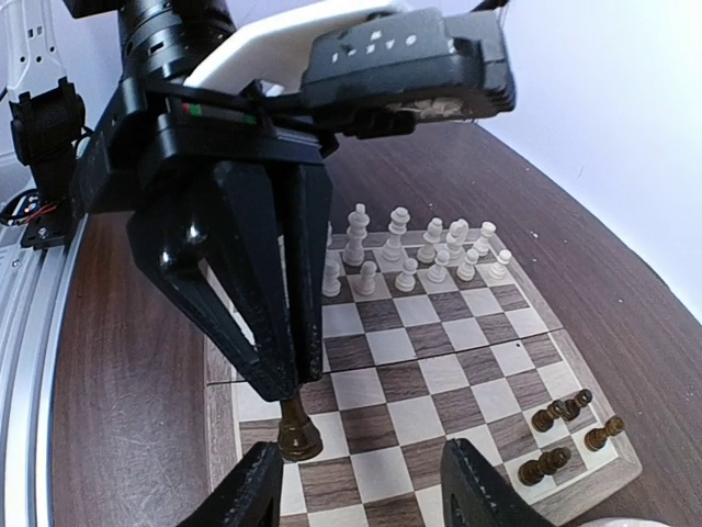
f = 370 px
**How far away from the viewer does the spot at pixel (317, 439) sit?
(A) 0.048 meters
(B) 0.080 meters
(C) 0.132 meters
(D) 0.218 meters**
(C) 0.132 meters

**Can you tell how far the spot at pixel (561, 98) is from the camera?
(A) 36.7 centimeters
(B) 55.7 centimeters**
(B) 55.7 centimeters

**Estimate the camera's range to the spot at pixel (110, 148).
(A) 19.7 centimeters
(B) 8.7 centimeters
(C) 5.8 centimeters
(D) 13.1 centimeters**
(B) 8.7 centimeters

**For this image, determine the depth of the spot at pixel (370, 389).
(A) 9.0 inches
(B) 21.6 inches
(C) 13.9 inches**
(A) 9.0 inches

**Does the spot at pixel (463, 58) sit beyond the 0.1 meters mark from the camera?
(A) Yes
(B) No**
(B) No

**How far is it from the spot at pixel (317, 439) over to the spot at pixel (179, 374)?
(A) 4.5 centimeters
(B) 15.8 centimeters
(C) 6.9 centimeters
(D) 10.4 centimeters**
(B) 15.8 centimeters

